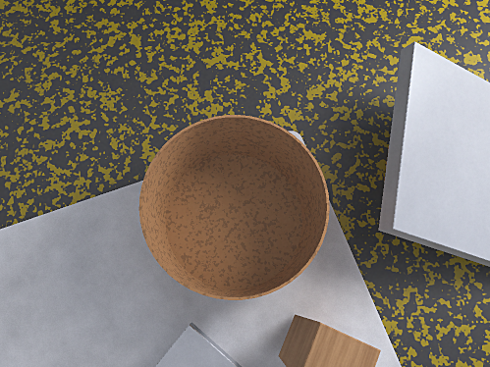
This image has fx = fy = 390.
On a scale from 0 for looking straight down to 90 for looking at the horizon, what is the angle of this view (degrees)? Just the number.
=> 16
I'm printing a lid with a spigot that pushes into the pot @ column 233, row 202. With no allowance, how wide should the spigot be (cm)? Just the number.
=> 15
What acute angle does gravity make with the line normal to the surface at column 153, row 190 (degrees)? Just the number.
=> 86
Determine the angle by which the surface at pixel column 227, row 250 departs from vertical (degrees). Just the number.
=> 90
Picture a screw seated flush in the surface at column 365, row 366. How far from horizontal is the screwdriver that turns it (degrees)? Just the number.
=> 90
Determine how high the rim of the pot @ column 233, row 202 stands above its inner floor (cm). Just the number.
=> 7
